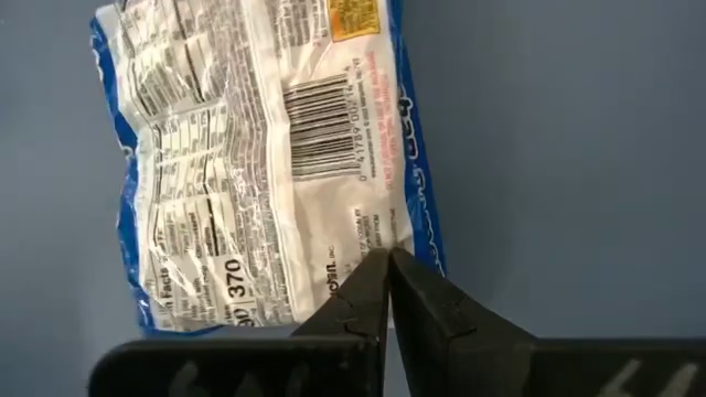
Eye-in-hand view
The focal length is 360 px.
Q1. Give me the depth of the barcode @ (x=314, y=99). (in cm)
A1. 10.0 cm

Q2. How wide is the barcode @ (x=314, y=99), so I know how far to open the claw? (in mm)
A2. 18 mm

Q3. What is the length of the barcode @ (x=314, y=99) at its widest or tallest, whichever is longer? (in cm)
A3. 2.7 cm

